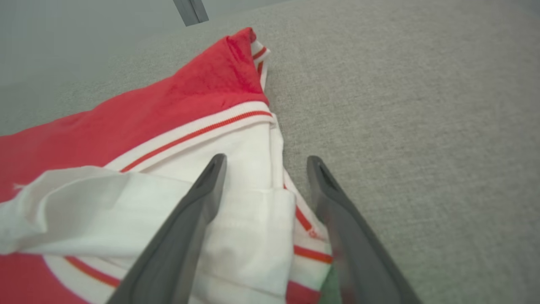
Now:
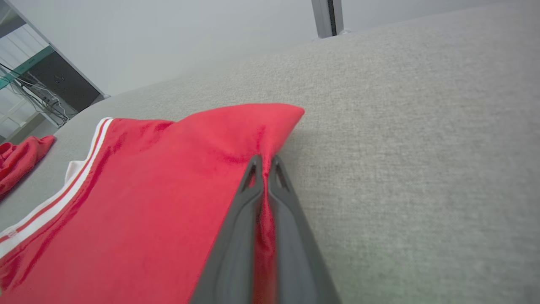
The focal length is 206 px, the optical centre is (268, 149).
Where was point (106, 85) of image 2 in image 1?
out of view
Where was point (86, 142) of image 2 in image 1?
out of view
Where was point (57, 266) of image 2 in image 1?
out of view
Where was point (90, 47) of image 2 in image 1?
out of view
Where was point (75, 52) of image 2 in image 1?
out of view
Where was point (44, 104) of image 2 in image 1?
out of view
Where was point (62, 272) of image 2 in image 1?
out of view
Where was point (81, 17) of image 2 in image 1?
out of view
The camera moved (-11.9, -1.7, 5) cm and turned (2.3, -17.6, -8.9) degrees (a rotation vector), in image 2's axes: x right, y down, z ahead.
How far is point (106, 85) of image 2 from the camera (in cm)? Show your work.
Same point in image 1: out of view, so can't triangulate
Estimated depth ~ 87.7 cm
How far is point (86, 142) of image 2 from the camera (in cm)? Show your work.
Same point in image 1: out of view, so can't triangulate
Estimated depth ~ 30.8 cm
